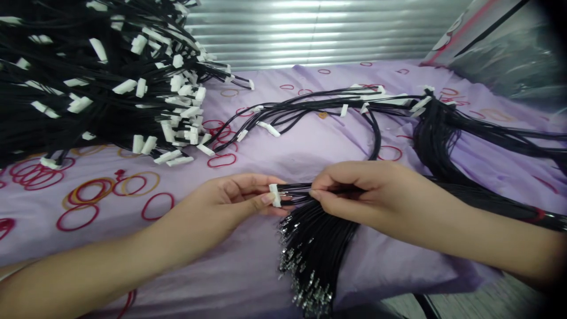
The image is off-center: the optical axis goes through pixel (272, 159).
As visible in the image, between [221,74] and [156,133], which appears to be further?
[221,74]

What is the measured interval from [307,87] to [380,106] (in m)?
0.170

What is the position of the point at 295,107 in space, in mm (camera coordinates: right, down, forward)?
(47, -140, 285)

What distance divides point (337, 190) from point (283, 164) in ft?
0.282

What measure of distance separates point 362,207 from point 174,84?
0.947ft

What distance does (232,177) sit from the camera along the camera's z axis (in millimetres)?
137

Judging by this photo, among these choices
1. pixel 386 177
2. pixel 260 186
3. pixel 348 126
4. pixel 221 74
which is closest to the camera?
pixel 386 177

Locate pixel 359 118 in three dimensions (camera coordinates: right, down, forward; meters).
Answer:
(0.166, -0.102, 0.266)

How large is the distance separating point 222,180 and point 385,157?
23.3 cm

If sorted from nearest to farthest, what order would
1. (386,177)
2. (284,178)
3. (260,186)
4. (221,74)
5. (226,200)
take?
(386,177), (226,200), (260,186), (284,178), (221,74)

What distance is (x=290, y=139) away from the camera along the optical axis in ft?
0.750

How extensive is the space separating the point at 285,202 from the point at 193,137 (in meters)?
0.174

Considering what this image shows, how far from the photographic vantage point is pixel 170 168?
0.197 meters

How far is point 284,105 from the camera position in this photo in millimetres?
285

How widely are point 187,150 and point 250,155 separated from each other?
0.101 meters

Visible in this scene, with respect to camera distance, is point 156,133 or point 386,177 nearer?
point 386,177

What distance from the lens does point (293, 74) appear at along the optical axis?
38.4 cm

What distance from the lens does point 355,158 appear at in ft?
0.677

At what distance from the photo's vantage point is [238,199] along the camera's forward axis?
149mm

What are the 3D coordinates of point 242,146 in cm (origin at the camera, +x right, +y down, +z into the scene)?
(-4.7, -2.6, 22.3)

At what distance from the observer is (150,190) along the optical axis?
17.8cm

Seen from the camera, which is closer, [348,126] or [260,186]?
[260,186]

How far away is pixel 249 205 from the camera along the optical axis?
125mm
